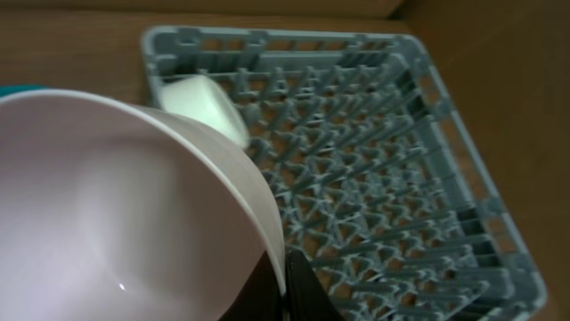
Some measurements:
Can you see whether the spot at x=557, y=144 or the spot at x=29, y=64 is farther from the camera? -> spot at x=557, y=144
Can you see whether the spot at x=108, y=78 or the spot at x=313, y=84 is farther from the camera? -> spot at x=313, y=84
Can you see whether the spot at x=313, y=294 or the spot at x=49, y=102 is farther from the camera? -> spot at x=49, y=102
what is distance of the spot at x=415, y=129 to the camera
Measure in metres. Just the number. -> 0.540
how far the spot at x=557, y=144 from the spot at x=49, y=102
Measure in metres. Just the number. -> 0.720
